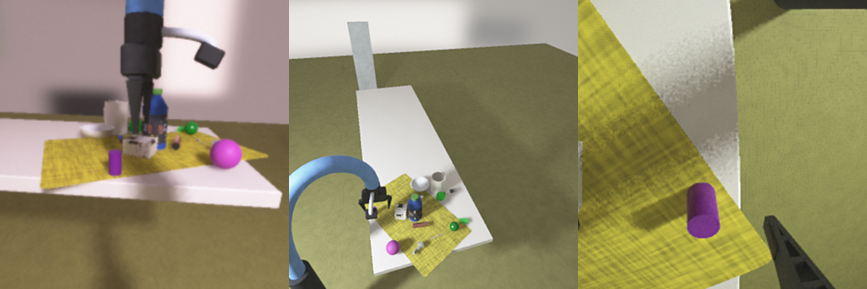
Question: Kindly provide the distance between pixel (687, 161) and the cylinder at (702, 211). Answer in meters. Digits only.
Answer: 0.041

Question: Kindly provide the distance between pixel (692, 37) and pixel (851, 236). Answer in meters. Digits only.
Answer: 1.329

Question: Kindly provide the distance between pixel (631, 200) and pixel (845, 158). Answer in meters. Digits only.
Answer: 0.947

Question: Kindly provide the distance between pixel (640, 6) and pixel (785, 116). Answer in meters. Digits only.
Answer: 0.773

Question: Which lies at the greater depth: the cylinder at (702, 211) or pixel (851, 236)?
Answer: pixel (851, 236)

